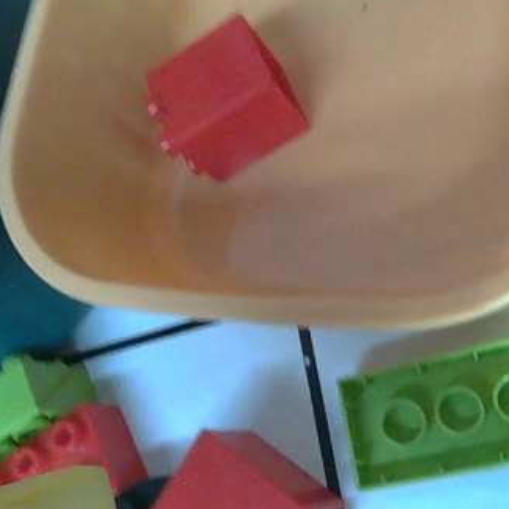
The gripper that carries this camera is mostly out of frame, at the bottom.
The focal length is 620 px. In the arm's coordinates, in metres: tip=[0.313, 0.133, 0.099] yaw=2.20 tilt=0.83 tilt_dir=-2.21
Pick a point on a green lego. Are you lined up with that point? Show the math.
Green lego: pixel (495, 403)
Where the gripper would land if it went straight down: (431, 484)
Offset right in the picture ≈ 0.019 m
Offset up in the picture ≈ 0.019 m
Picture right, in the arm's axes = (cos(yaw), sin(yaw)) = (cos(2.20), sin(2.20)) = (-0.589, 0.808)
Picture up, in the arm's axes = (-sin(yaw), cos(yaw)) = (-0.808, -0.589)
Move = offset right · picture right + offset up · picture up = 0.019 · (-0.589, 0.808) + 0.019 · (-0.808, -0.589) = (-0.027, 0.004) m
New position = tip + move = (0.313, 0.133) + (-0.027, 0.004) = (0.286, 0.137) m
Length of the move = √((-0.027)² + 0.004²) = 0.027 m
Lined up (within 0.02 m)? 0.027 ≥ 0.02, so no
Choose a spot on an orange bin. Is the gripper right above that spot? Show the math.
Orange bin: pixel (456, 32)
Where the gripper would land if it went straight down: (431, 484)
Offset right in the picture ≈ 0.019 m
Offset up in the picture ≈ 0.142 m
Picture right, in the arm's axes = (cos(yaw), sin(yaw)) = (cos(2.20), sin(2.20)) = (-0.589, 0.808)
Picture up, in the arm's axes = (-sin(yaw), cos(yaw)) = (-0.808, -0.589)
Move = offset right · picture right + offset up · picture up = 0.019 · (-0.589, 0.808) + 0.142 · (-0.808, -0.589) = (-0.126, -0.068) m
New position = tip + move = (0.313, 0.133) + (-0.126, -0.068) = (0.187, 0.065) m
Length of the move = √((-0.126)² + (-0.068)²) = 0.143 m
Lined up (within 0.02 m)? 0.143 ≥ 0.02, so no
